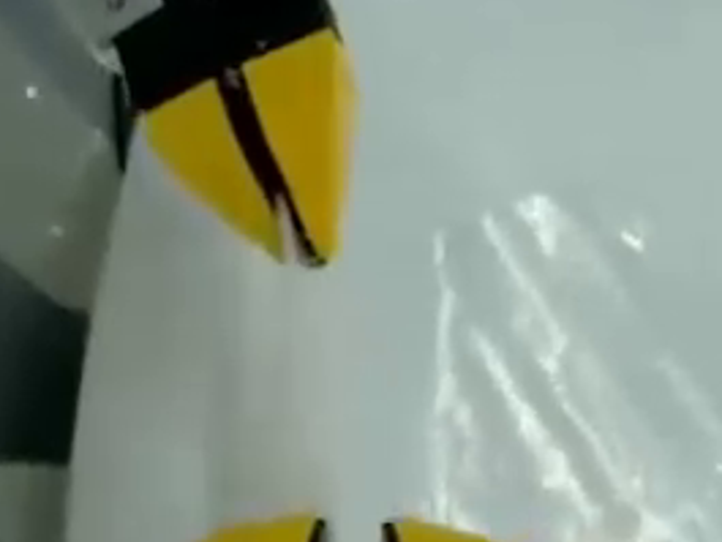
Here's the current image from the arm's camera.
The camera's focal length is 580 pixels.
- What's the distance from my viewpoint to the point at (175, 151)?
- I'd estimate 12.7 centimeters.
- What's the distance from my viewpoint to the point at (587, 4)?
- I'd estimate 38.6 centimeters.
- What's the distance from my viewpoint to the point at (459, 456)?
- I'd estimate 18.7 centimeters.
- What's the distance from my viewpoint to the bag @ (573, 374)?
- I'd estimate 20.3 centimeters.
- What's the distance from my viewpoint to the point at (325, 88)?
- I'd estimate 12.0 centimeters.
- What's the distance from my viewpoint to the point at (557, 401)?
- I'd estimate 19.7 centimeters.
